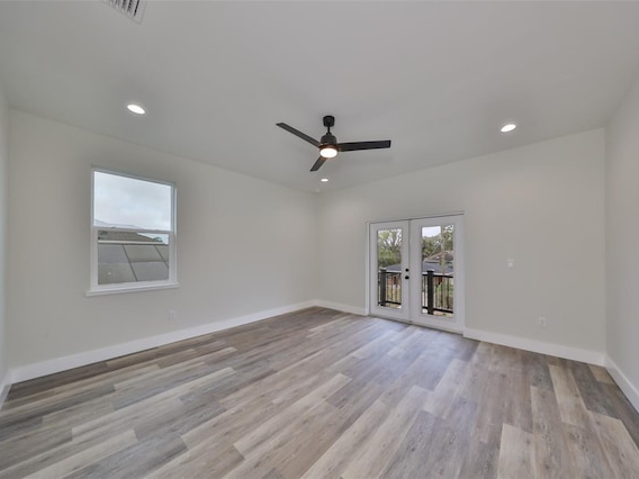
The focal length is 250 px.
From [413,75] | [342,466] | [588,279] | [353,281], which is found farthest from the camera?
[353,281]

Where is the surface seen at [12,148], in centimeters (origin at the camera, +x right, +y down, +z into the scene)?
(-322, -95, 271)

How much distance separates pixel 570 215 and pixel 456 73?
258 cm

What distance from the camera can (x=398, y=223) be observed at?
4814mm

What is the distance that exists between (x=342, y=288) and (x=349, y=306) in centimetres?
42

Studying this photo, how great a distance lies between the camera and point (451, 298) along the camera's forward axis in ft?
13.8

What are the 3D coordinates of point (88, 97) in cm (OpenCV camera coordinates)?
(-224, -139, 248)

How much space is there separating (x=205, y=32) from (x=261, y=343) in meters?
3.54

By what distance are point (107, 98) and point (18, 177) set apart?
1355mm

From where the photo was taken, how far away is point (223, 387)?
2.53 m

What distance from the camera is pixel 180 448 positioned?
1.77 metres

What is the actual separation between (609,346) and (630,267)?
3.92 feet

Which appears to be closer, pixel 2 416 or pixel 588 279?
pixel 2 416

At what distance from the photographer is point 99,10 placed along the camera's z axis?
160 centimetres

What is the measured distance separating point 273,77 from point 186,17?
2.27 ft

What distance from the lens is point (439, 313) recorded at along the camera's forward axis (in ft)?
14.2

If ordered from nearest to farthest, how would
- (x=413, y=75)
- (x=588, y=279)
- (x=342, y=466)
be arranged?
(x=342, y=466), (x=413, y=75), (x=588, y=279)

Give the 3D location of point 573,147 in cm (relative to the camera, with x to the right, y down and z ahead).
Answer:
(326, -117, 307)

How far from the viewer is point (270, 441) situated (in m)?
1.81

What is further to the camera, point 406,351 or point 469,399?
point 406,351

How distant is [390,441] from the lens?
1787mm

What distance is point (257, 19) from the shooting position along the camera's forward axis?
164cm

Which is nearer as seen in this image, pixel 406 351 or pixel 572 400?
pixel 572 400
